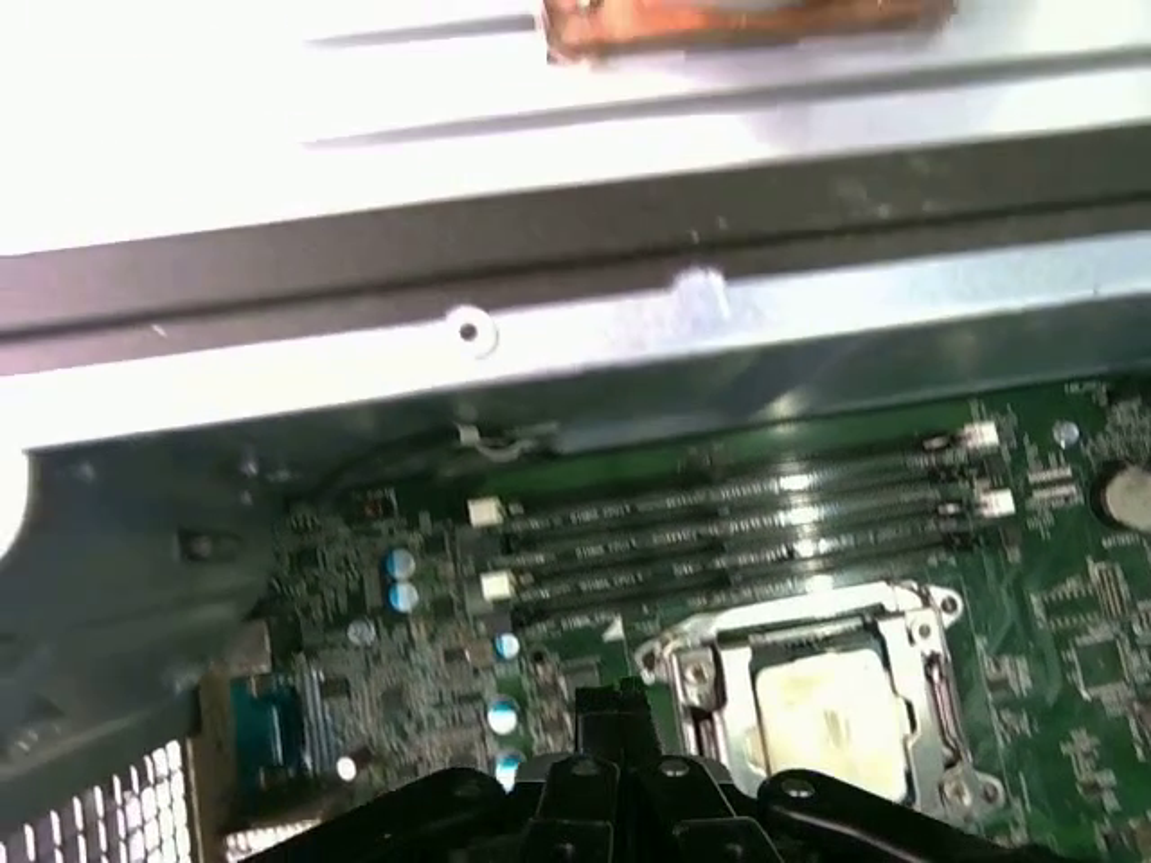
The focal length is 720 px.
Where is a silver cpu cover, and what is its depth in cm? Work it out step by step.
Location: (829, 682)
Endpoints: (688, 745), (953, 694)
Size in the image = √((953 − 688)² + (745 − 694)²) = 270 px
Actual size ≈ 8.0 cm
Depth = focal length × actual size ÷ size in the image = 720 × 8.0 ÷ 270 = 21.3 cm
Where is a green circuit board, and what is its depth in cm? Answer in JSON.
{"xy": [581, 556], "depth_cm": 21.1}
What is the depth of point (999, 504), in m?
0.205
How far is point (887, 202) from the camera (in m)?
0.072
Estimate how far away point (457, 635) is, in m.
0.206
